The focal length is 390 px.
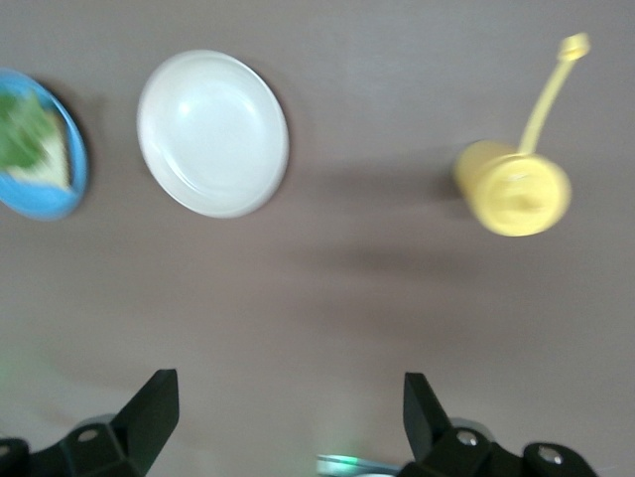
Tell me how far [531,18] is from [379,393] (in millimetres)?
507

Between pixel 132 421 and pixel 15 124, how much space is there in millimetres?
584

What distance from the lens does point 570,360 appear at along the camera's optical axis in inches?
19.43

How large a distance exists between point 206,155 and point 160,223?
0.440 feet

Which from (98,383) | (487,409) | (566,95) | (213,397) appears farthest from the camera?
(98,383)

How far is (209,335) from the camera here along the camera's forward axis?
0.609 meters

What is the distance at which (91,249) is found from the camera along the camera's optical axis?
0.607 m

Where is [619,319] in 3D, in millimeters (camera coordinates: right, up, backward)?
(366, -97, -464)

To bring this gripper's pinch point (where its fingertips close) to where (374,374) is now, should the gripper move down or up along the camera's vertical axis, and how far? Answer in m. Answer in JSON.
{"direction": "down", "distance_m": 0.138}

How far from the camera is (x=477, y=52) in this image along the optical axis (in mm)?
407

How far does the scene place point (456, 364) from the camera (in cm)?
53.1

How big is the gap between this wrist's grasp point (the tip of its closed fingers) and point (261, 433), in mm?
566

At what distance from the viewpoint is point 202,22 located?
1.504 ft

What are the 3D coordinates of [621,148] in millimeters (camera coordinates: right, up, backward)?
(323, 98, -407)

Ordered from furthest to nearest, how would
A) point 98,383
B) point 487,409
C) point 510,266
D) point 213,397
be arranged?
point 98,383 → point 213,397 → point 487,409 → point 510,266

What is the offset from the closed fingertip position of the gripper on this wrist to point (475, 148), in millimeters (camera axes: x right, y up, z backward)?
(179, 159, -249)

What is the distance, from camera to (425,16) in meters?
0.407

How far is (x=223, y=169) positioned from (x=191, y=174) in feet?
0.156

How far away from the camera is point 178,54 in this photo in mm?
477

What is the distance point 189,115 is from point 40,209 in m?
0.295

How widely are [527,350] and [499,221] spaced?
293 mm

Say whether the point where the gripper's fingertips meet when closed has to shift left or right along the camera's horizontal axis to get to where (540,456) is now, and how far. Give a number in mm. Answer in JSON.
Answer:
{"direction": "right", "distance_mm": 66}

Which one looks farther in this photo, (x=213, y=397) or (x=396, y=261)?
(x=213, y=397)

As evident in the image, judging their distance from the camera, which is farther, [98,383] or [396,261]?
[98,383]

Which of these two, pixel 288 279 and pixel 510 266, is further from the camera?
pixel 288 279

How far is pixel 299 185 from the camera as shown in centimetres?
49.7

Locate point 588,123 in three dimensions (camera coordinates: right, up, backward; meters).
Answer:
(0.287, 0.124, -0.406)
